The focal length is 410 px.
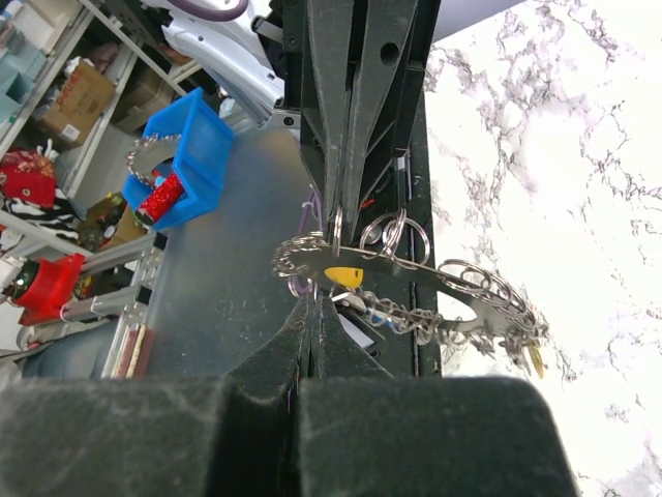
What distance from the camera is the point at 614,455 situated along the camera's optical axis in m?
0.31

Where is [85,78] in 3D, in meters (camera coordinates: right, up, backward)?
(-1.255, 0.871, -2.028)

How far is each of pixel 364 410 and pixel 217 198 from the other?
777mm

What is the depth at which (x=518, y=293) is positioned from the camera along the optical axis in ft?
1.32

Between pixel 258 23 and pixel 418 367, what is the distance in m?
0.35

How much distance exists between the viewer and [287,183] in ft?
2.24

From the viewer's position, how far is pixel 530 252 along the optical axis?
41.6 cm

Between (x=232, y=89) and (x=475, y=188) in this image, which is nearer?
(x=475, y=188)

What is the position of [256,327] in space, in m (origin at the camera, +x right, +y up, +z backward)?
(-0.109, -0.108, -0.572)

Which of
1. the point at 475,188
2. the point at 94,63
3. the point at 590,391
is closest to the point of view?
the point at 590,391

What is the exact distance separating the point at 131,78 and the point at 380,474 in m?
2.87

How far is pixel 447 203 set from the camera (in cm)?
49.8

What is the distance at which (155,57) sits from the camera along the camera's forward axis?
2.42 meters

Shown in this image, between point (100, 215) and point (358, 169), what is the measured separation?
2306mm

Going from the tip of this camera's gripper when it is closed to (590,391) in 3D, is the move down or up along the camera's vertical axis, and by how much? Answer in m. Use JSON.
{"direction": "down", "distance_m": 0.098}

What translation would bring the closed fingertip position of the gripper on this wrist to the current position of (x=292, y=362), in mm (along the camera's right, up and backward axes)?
(-3, -4, 62)

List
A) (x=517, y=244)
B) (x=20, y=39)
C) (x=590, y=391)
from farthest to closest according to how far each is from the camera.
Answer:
(x=20, y=39) > (x=517, y=244) > (x=590, y=391)

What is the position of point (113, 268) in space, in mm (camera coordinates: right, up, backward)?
(-483, -39, -884)

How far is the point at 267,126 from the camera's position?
31.66 inches

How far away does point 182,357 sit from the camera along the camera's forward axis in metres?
0.63

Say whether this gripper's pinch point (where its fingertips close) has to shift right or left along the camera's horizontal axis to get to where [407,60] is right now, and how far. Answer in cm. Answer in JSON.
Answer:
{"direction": "right", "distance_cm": 4.1}

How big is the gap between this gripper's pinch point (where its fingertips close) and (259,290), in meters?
0.47

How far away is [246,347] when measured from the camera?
1.851ft

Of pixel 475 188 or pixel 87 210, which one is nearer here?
pixel 475 188

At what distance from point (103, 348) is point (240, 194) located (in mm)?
459

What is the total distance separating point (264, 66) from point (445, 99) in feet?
0.91

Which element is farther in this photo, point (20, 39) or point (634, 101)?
point (20, 39)
